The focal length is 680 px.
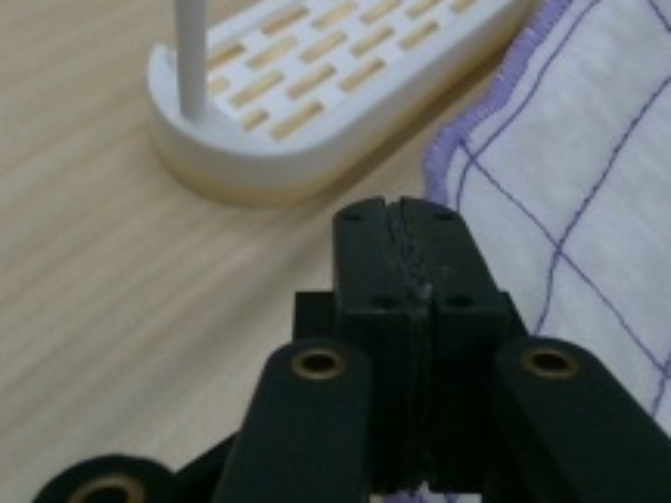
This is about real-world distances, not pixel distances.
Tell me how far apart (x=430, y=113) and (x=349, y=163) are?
42mm

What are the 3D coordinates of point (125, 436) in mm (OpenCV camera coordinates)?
(-49, 43, 162)

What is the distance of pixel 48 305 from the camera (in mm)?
178

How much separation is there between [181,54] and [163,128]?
1.20 inches

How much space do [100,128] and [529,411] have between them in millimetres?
182

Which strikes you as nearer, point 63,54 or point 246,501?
point 246,501

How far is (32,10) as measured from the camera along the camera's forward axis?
0.778 feet

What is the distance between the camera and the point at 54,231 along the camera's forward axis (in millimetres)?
190

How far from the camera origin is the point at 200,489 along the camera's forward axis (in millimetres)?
64

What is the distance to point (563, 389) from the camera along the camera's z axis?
0.067 metres

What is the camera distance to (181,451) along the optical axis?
16.2cm

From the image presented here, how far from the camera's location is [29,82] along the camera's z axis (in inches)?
8.61

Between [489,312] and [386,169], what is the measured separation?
0.147 meters

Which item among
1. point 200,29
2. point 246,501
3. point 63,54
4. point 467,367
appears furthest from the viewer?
point 63,54

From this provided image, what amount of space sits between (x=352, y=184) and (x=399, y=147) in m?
0.023

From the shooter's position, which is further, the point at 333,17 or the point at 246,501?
the point at 333,17

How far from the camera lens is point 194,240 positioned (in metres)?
0.194

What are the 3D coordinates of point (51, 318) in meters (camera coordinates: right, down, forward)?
(-0.073, 0.017, 0.176)

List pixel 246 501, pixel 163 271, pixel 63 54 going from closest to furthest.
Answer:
1. pixel 246 501
2. pixel 163 271
3. pixel 63 54

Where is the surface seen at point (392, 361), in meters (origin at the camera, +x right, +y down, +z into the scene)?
(0.007, 0.013, 0.080)

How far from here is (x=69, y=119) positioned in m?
0.212

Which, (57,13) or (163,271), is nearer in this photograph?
(163,271)

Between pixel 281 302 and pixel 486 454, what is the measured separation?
0.371 feet
